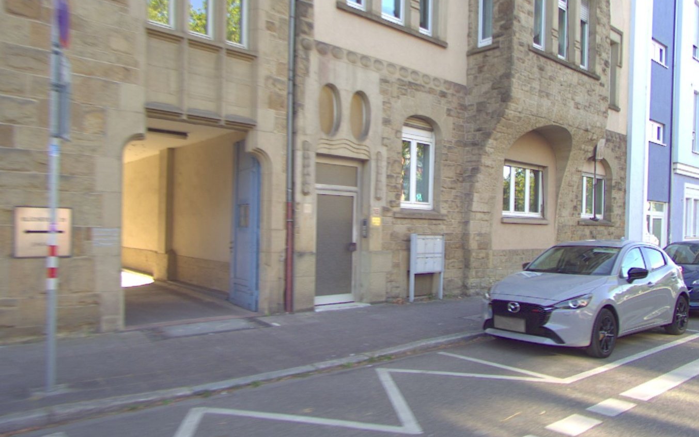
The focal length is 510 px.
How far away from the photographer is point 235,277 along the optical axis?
9.37 meters

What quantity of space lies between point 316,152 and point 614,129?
11.4 metres

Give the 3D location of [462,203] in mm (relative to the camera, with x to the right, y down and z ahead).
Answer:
(2534, -312, 11538)

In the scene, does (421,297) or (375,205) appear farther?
(421,297)

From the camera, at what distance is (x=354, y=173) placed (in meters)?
10.1

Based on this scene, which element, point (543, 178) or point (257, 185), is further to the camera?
point (543, 178)

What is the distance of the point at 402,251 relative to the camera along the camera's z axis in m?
10.3

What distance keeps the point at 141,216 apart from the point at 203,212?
14.2 ft

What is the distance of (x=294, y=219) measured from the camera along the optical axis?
28.9ft

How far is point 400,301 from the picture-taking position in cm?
998

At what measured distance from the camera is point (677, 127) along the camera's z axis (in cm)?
1888

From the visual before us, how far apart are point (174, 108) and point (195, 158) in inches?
163

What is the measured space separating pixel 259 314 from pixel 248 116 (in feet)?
10.0

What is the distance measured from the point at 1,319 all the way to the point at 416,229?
719cm

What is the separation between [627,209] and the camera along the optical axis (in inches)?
663

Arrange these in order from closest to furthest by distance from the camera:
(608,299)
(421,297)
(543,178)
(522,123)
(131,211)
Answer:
(608,299) → (421,297) → (522,123) → (543,178) → (131,211)

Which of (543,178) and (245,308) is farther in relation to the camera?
(543,178)

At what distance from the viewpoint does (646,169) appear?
17.4 metres

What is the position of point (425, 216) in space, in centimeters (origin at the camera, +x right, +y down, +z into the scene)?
(159, -3, 1075)

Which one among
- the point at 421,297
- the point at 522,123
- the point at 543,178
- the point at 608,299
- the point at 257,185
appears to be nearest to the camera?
the point at 608,299

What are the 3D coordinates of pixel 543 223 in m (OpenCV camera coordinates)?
(5.05, 0.14, 13.27)

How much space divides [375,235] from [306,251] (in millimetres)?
1660

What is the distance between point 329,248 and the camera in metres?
10.7
